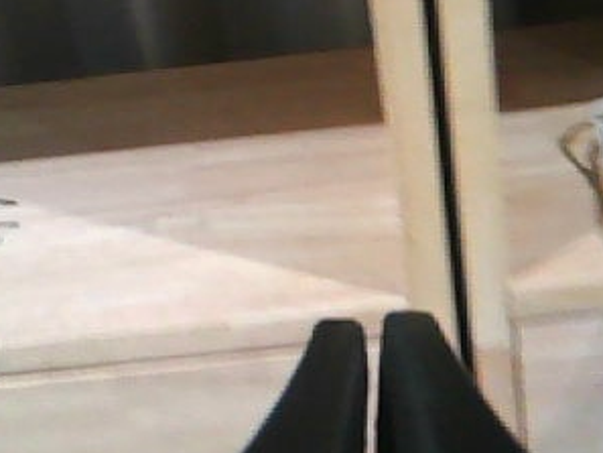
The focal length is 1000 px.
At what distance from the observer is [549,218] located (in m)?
0.459

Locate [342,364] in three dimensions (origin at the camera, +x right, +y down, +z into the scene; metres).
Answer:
(0.004, 0.014, 0.103)

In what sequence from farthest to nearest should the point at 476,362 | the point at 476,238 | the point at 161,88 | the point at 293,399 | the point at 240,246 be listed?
the point at 161,88 → the point at 240,246 → the point at 476,362 → the point at 476,238 → the point at 293,399

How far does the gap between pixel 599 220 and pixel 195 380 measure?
19.3 cm

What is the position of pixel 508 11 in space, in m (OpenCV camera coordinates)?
(0.149, -0.155, 0.706)

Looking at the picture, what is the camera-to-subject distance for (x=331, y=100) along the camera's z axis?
2.010 feet

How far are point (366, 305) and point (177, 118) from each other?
0.806 ft

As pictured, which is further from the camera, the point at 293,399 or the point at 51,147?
the point at 51,147

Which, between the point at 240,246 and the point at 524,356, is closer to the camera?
the point at 524,356

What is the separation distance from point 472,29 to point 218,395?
194 mm

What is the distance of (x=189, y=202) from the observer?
1.710ft

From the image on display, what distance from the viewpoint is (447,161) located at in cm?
39.8

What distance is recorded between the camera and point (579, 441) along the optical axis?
457 millimetres

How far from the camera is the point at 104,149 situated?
594 mm

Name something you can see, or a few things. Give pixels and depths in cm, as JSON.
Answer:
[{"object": "shelf board", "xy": [155, 240], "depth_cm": 49.3}]

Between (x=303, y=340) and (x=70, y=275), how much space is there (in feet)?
0.396

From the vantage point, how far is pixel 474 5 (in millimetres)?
358

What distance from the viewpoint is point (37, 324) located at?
45.0 cm
